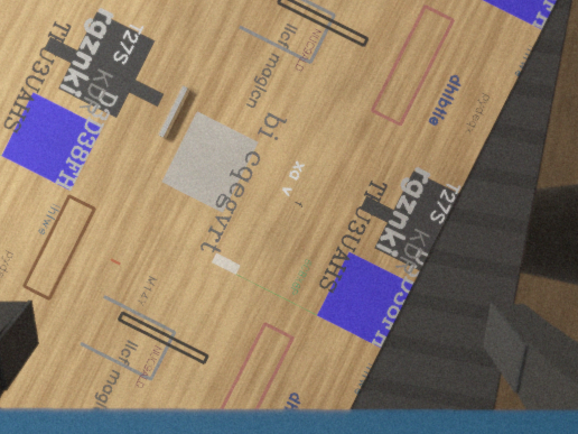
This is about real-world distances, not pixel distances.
Straight-line distance, point (316, 63) to point (26, 279): 20.1 centimetres.
Point (316, 63) appears at a camera distance of 30.2 centimetres.
Of the two, point (194, 220) and point (567, 247), the farther is point (567, 247).
Between point (473, 138) and point (194, 220), the distance is 16.1 centimetres.
